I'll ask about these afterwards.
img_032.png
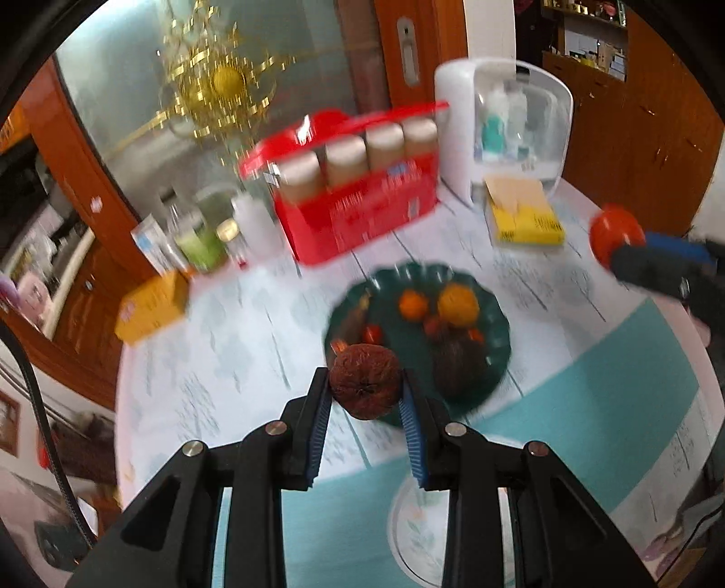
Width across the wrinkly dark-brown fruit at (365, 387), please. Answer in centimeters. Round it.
~3 cm

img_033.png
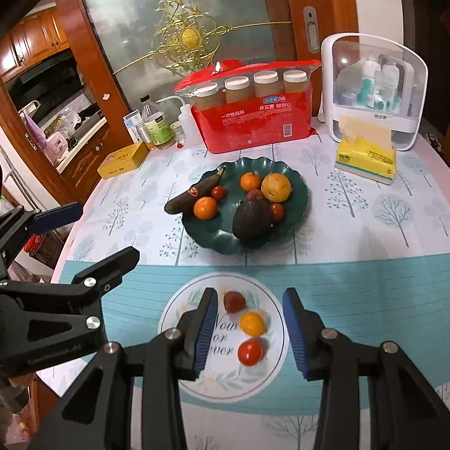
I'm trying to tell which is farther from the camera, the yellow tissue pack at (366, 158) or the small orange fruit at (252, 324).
The yellow tissue pack

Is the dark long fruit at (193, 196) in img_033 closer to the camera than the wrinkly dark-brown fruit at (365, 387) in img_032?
No

